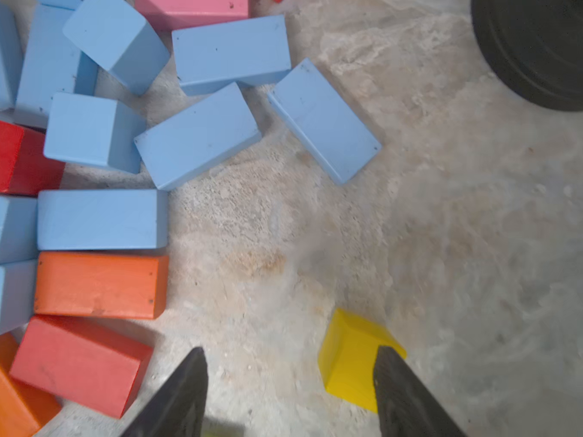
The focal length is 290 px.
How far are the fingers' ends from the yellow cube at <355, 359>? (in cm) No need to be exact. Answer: 5 centimeters.
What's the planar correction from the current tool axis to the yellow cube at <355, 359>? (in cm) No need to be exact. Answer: 3 centimeters right; 4 centimeters down.
